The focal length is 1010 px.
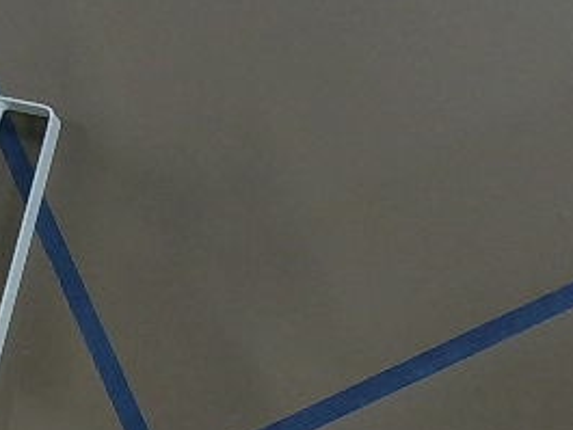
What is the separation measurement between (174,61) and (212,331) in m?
0.127

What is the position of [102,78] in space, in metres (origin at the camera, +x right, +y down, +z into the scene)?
(-0.085, -0.063, 0.465)

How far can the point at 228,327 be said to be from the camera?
0.436 metres

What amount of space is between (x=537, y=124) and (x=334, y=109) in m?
0.089

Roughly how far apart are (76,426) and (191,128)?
143 millimetres

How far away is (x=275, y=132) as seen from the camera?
1.500 feet

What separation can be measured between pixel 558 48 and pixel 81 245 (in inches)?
9.08

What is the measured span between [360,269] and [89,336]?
0.401 ft

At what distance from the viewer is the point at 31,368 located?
0.433m

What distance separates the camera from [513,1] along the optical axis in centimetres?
47.0

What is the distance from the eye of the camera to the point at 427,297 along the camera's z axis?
1.437 ft

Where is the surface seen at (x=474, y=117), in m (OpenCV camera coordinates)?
(0.083, -0.043, 0.457)

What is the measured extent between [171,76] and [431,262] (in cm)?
14.5

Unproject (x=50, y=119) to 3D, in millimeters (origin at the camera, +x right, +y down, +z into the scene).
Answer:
(-107, -43, 455)

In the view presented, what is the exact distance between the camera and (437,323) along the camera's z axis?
0.435 meters

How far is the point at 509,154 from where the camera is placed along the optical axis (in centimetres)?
45.3

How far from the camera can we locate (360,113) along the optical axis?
0.459m

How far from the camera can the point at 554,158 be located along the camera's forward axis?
45.2 centimetres
